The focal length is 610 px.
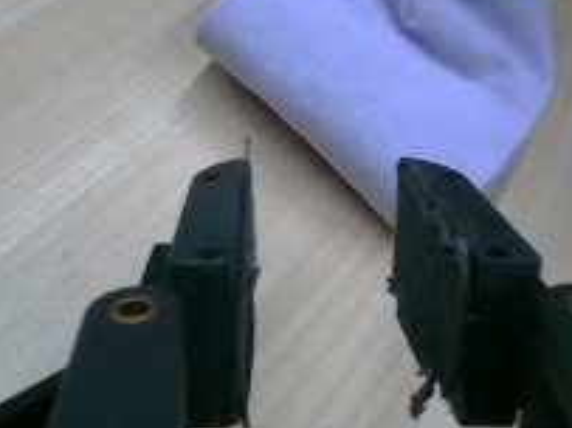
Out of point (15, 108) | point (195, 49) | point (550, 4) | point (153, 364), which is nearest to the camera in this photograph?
point (153, 364)

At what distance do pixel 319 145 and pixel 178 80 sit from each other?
0.048 m

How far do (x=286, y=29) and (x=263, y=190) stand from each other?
0.144 ft

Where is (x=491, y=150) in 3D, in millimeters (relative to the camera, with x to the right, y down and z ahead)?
(55, -17, 164)

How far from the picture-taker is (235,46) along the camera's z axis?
0.530 feet

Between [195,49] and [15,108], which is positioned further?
[195,49]

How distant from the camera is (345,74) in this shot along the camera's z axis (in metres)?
0.160

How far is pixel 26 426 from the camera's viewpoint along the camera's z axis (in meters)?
0.064

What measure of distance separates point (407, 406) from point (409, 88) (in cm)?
8.2

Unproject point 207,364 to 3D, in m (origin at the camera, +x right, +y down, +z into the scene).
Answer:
(-0.009, 0.017, 0.073)

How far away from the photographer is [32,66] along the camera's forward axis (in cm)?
16.3

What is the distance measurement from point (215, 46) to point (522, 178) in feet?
0.364

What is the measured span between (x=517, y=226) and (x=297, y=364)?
88 millimetres

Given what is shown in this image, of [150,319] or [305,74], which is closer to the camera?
[150,319]

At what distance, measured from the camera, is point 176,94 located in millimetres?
175

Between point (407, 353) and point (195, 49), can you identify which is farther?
point (195, 49)

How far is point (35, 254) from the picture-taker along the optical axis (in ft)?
0.458

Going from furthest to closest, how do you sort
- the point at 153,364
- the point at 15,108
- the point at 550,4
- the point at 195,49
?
the point at 550,4, the point at 195,49, the point at 15,108, the point at 153,364

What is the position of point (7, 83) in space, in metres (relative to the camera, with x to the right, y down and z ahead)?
(-0.074, -0.035, 0.158)

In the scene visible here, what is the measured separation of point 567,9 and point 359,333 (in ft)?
0.632

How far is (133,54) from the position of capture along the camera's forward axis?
0.580ft

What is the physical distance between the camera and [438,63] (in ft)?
0.558

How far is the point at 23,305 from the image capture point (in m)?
0.133
